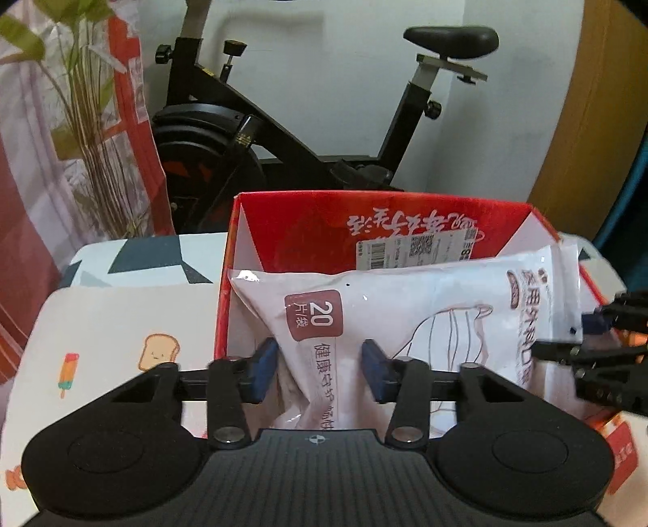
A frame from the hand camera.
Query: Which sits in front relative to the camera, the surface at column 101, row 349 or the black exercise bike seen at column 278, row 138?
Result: the surface at column 101, row 349
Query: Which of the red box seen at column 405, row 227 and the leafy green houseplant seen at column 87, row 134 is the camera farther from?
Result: the leafy green houseplant
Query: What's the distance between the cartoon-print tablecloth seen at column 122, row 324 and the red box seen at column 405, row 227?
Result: roughly 31.5 cm
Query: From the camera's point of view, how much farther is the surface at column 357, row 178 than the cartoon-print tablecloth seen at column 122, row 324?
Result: roughly 32.8 cm
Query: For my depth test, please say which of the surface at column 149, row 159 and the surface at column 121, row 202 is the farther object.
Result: the surface at column 149, row 159
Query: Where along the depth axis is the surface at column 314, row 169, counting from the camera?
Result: roughly 78.8 cm
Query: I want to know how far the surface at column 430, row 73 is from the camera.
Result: roughly 61.0 cm
